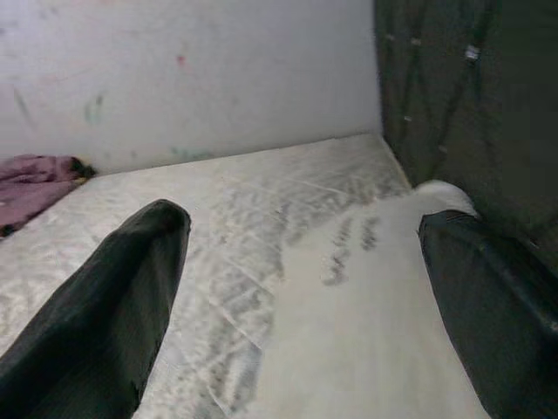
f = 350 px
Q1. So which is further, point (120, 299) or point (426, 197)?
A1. point (426, 197)

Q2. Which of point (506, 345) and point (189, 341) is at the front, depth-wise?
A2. point (506, 345)

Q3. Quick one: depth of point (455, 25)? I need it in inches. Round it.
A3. 20 inches

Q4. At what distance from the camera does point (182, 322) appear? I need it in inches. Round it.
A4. 26 inches

